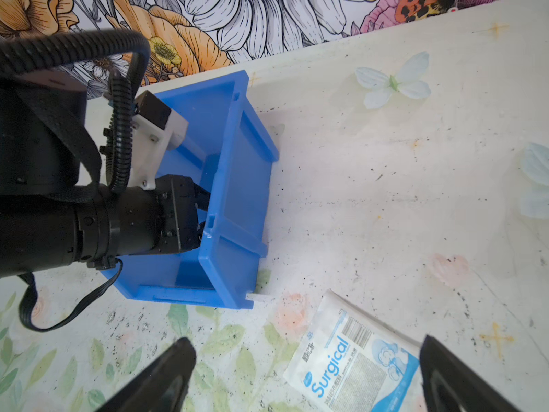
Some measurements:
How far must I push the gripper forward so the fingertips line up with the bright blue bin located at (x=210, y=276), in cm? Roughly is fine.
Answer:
About 10 centimetres along the axis.
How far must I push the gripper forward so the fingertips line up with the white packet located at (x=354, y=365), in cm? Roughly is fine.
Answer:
About 8 centimetres along the axis.
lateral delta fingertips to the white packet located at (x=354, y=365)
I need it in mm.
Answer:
50 millimetres right, approximately.
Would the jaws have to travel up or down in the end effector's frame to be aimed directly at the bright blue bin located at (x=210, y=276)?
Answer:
Go down.
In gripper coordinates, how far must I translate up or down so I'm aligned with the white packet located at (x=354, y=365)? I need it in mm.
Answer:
It's 139 millimetres down.
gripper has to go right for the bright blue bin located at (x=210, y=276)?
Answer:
no
